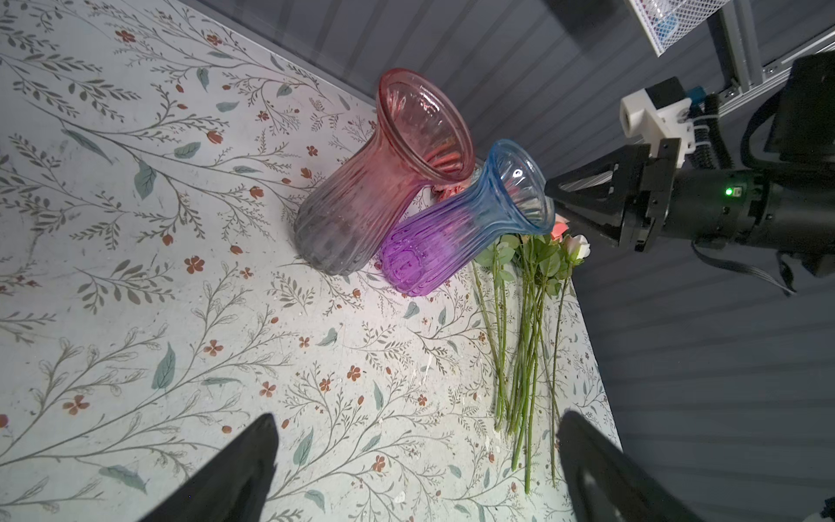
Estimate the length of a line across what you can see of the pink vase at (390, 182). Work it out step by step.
Physical size ~ 21.6 cm
Endpoints: (332, 274), (445, 96)
Size in the image = sqrt((445 - 332)**2 + (274 - 96)**2) = 211 px
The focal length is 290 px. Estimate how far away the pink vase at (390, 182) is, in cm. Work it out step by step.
Depth = focal length * physical size / size in the image = 290 * 21.6 / 211 = 29.7 cm
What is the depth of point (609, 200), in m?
0.265
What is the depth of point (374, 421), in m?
0.344
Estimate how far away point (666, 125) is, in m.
0.270
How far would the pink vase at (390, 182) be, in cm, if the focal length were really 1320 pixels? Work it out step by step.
Depth = focal length * physical size / size in the image = 1320 * 21.6 / 211 = 135.1 cm
